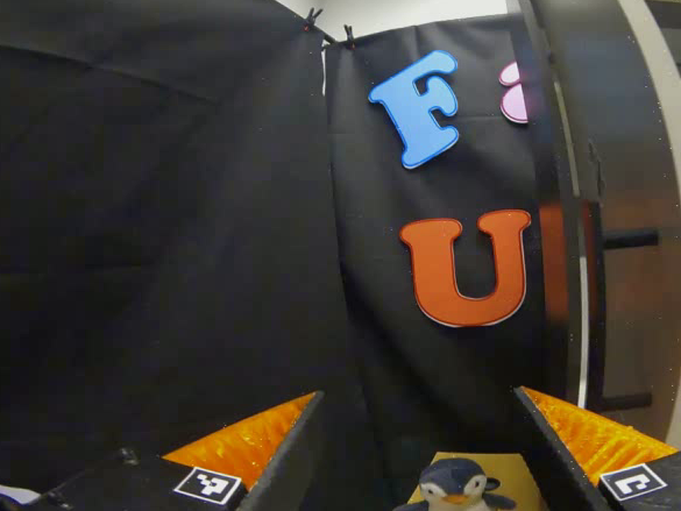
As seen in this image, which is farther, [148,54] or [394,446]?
[394,446]

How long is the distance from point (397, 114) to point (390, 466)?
1.298 m

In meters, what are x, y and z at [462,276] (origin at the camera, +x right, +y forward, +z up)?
(0.331, 0.975, -0.068)

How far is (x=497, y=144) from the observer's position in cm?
90.4

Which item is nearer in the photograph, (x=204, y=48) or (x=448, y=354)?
(x=204, y=48)

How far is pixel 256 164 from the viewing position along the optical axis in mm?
837

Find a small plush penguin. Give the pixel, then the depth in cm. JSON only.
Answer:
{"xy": [453, 503], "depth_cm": 49.2}

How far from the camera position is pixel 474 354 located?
954mm

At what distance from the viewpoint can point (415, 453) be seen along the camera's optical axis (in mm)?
1045

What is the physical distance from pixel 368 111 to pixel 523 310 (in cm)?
80.3

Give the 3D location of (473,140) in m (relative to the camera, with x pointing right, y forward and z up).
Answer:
(0.357, 0.931, 0.362)

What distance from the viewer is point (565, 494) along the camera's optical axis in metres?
0.069

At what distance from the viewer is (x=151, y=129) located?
0.609 metres

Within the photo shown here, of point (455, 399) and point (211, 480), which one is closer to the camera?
point (211, 480)

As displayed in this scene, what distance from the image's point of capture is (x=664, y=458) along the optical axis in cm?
5.5

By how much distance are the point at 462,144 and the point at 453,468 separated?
0.892m

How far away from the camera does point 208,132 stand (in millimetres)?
719

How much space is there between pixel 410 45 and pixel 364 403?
1.282 meters
